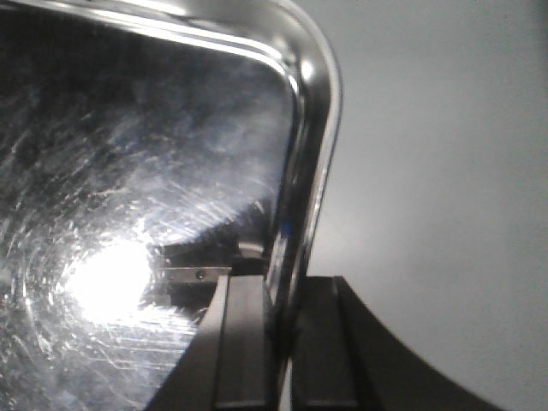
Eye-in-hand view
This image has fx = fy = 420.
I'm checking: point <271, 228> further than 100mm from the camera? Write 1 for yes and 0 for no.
1

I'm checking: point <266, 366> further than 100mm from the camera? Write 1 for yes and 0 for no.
0

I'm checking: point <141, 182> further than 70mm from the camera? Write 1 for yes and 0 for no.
1

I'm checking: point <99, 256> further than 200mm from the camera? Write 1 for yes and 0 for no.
0

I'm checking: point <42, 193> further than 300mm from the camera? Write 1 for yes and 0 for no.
0

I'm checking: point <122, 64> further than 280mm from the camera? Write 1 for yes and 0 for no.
0

